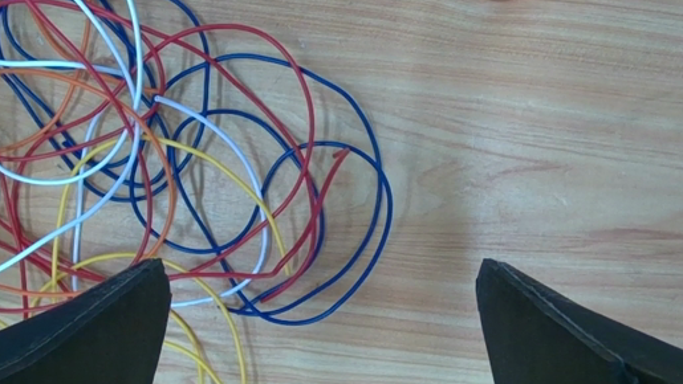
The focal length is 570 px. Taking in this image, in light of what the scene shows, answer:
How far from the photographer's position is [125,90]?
23.3 centimetres

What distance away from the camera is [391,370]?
0.785 ft

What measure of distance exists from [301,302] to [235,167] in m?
0.06

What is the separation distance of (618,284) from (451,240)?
6.9 cm

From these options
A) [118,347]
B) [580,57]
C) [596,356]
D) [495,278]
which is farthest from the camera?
[580,57]

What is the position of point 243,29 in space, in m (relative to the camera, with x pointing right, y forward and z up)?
(-0.039, 0.227, 0.064)

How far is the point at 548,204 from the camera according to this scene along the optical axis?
0.750 ft

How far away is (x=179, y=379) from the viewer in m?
0.24

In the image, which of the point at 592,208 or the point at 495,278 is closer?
the point at 495,278

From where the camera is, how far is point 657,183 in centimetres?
22.5

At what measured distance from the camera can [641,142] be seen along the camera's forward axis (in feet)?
0.73

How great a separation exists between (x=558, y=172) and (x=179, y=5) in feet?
0.54

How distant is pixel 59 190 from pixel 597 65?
224 mm

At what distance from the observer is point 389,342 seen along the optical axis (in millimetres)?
238

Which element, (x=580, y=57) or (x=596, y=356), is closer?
(x=596, y=356)

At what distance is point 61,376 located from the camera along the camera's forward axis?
0.291ft

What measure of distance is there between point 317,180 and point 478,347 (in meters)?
0.10

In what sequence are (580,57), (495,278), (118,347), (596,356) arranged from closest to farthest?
(596,356) → (118,347) → (495,278) → (580,57)

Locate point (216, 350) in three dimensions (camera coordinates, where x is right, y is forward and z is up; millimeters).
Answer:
(-54, 242, -68)

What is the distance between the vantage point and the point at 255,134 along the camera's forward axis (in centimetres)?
23.2

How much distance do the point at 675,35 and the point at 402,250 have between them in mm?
132

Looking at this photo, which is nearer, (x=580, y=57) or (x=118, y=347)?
(x=118, y=347)

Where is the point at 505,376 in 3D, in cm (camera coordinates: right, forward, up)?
(3.6, 12.6, -4.1)
